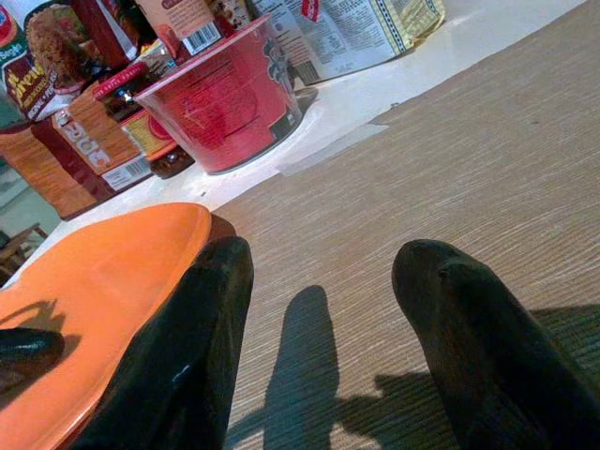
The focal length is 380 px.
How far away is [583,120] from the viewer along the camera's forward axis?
5.43 inches

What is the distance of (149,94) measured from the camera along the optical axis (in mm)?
271

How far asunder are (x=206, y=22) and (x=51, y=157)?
0.850 feet

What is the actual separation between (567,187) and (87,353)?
21.2 centimetres

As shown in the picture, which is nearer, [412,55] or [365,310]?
[365,310]

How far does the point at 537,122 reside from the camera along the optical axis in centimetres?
15.1

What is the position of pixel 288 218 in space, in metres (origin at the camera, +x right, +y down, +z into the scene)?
(-0.007, 0.000, 0.190)

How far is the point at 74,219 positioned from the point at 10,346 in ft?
1.11

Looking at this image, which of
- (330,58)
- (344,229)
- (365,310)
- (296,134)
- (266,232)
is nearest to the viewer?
(365,310)

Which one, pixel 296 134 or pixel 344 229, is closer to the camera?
pixel 344 229

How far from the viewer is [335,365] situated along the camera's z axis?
0.11 meters

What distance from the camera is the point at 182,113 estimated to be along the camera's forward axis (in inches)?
11.03

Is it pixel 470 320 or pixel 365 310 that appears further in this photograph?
pixel 365 310

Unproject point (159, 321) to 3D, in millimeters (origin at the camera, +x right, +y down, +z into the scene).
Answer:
(-25, 18, 67)

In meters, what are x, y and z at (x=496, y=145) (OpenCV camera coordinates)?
(0.079, -0.029, 0.152)

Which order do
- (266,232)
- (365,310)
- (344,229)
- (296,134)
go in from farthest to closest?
1. (296,134)
2. (266,232)
3. (344,229)
4. (365,310)

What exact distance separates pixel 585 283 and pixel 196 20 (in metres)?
0.31

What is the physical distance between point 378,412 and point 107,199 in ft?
1.50

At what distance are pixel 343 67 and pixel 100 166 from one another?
295mm

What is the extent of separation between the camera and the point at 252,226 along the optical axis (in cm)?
20.2

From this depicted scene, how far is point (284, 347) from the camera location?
0.12 m

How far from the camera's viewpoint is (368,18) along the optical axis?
0.31 m

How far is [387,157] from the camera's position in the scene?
0.621ft
